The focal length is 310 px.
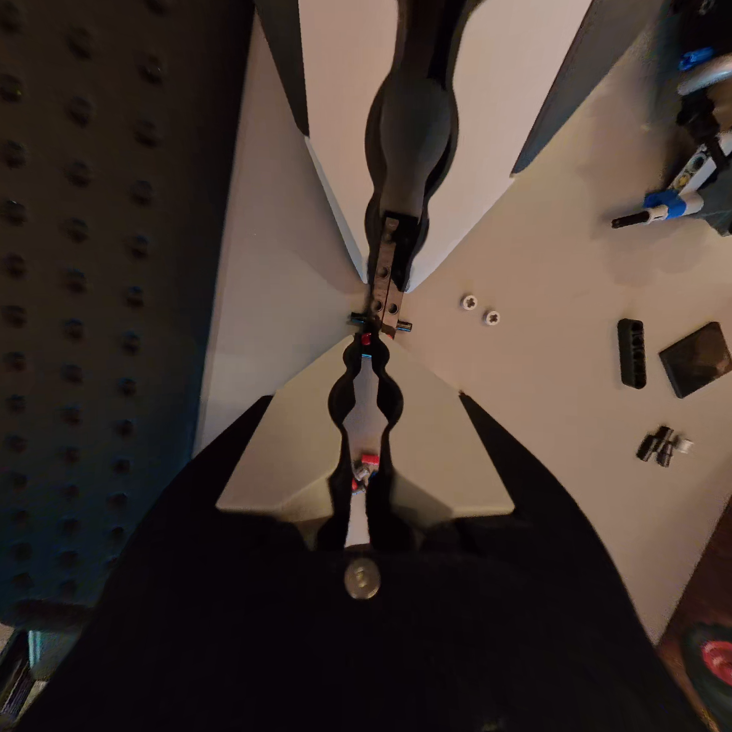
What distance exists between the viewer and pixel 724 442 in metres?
0.189

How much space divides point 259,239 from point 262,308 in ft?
0.108

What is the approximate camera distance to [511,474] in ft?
0.233

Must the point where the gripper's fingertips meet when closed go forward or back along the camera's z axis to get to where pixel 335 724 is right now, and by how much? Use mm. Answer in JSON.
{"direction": "back", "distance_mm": 116}

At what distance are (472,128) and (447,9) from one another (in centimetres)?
9.2

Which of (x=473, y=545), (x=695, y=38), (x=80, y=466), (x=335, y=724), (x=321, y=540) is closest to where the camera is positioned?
(x=335, y=724)

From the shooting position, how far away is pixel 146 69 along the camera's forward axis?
115 millimetres

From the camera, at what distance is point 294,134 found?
139 mm

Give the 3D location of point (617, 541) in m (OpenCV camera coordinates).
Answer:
(0.169, 0.118, 0.206)

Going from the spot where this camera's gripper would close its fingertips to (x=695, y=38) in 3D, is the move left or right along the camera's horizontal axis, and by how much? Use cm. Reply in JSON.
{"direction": "right", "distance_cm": 12.6}

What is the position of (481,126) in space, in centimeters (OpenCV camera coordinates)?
(3.2, -6.6, 8.5)

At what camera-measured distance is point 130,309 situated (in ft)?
0.452

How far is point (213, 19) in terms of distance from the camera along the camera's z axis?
0.116 m

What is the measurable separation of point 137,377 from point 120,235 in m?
0.063

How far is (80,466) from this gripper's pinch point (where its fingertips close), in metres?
0.159

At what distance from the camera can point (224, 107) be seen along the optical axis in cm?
12.8

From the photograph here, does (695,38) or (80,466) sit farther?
(80,466)

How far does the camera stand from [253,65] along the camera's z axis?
13.2 cm

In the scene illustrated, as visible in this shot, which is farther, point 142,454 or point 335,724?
point 142,454

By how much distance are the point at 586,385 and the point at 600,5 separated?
16.2 centimetres

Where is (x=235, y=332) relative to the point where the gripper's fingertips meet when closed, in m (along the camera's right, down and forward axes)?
(-0.069, -0.003, 0.009)

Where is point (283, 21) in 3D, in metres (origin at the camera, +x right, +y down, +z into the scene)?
(-0.020, -0.086, 0.076)

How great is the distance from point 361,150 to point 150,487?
0.187 metres

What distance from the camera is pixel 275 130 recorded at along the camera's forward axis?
5.45 inches

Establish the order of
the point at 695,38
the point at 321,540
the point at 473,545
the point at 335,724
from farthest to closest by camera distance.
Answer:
the point at 321,540
the point at 695,38
the point at 473,545
the point at 335,724

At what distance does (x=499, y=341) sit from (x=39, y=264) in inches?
8.54

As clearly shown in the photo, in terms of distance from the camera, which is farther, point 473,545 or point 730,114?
point 730,114
